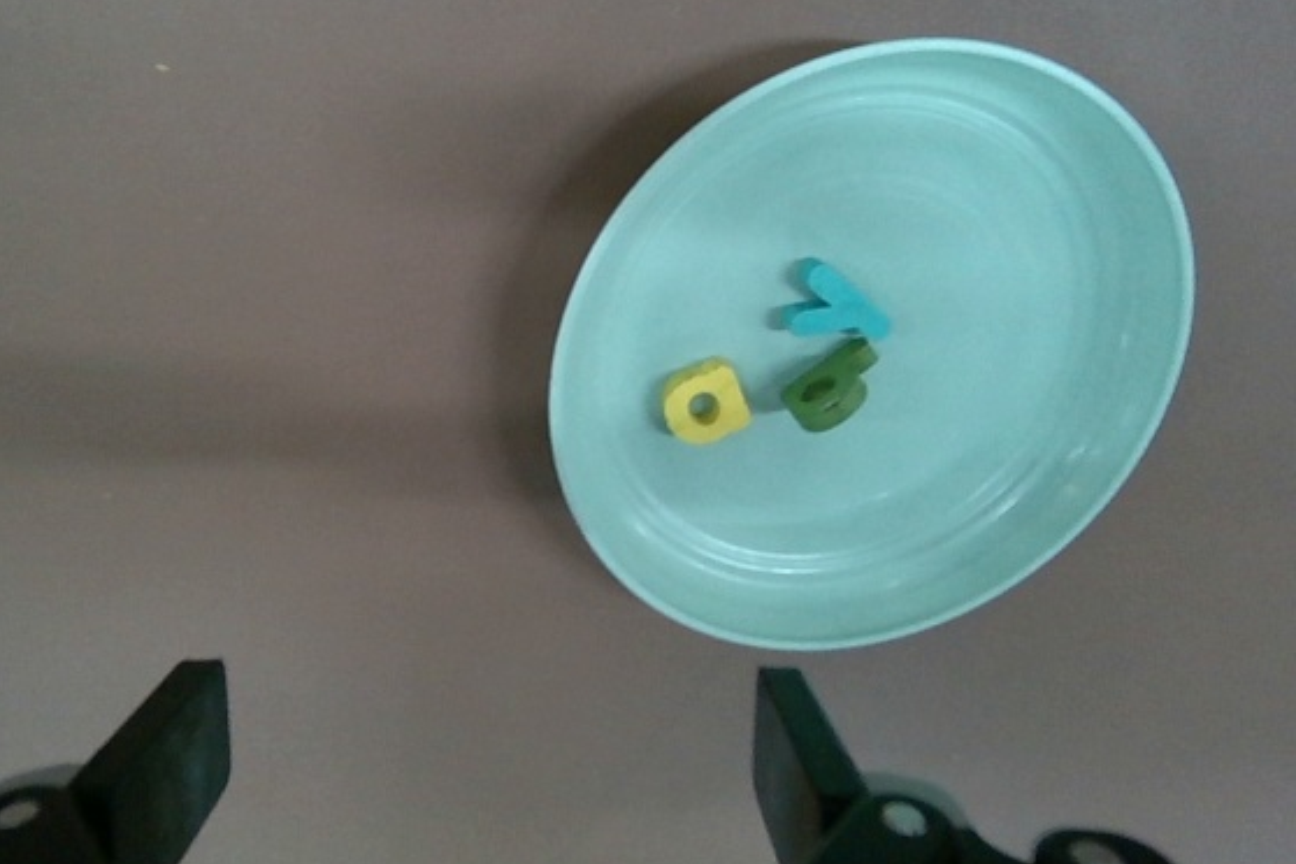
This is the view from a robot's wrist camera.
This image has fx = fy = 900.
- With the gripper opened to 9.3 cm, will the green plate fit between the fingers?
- No.
